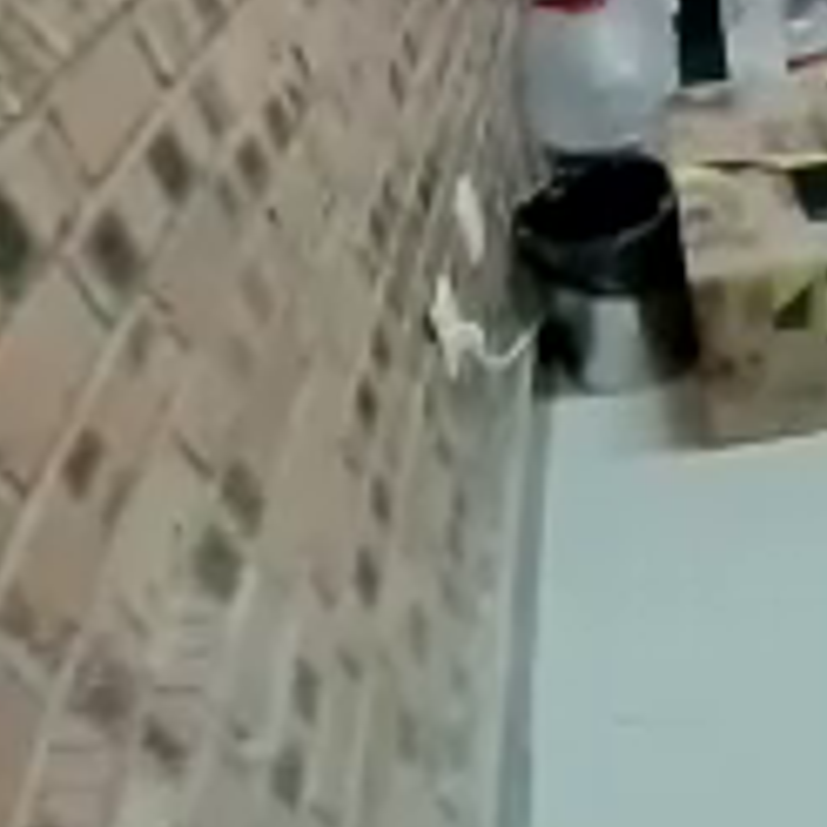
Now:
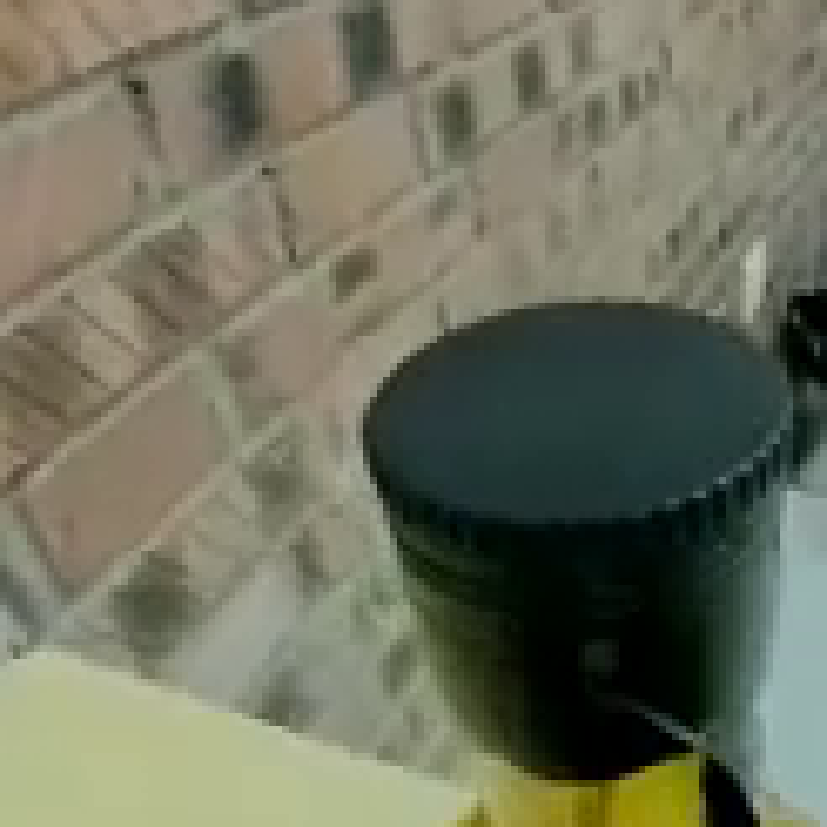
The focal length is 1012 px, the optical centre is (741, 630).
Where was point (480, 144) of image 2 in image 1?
[148, 262]
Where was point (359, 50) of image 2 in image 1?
out of view
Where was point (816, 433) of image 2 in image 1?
[583, 337]
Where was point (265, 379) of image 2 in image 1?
[48, 616]
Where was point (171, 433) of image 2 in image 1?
out of view
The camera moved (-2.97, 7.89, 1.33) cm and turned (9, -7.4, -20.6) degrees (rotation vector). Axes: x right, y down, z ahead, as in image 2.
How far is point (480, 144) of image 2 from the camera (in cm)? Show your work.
Same point in image 1: (148, 262)
Lens distortion: too large to triangulate
Depth ~ 59.3 cm
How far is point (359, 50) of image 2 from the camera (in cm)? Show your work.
Same point in image 1: out of view, so can't triangulate
Depth ~ 45.5 cm
